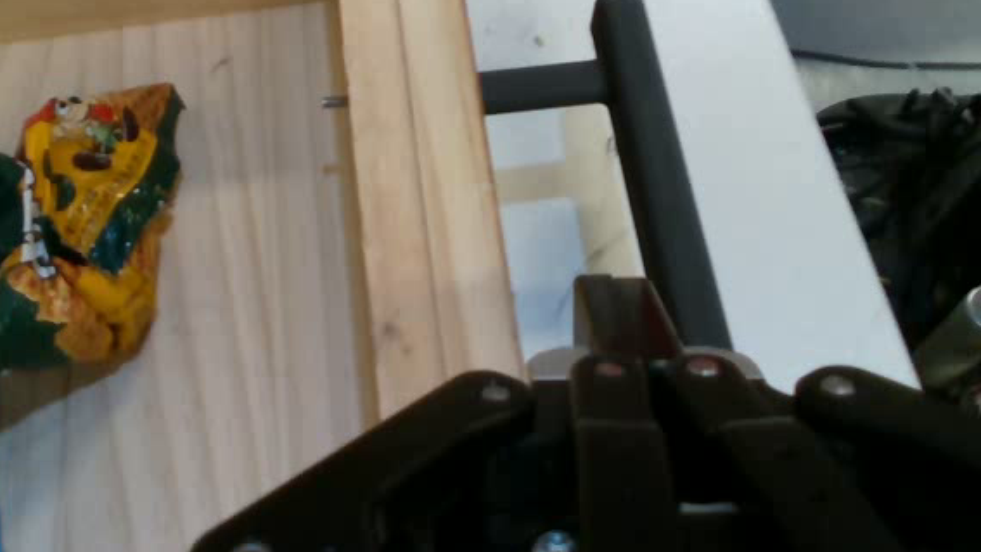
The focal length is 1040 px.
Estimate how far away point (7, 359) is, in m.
0.269
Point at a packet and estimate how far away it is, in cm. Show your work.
Pixel: (56, 227)
Endpoints: (48, 102), (50, 366)
Apparent size = √((50 - 48)² + (366 - 102)²) = 264 px
Real size ≈ 7.4 cm
Depth = focal length × real size / apparent size = 1040 × 7.4 / 264 = 29.2 cm
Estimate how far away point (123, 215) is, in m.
0.307
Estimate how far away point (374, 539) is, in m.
0.106
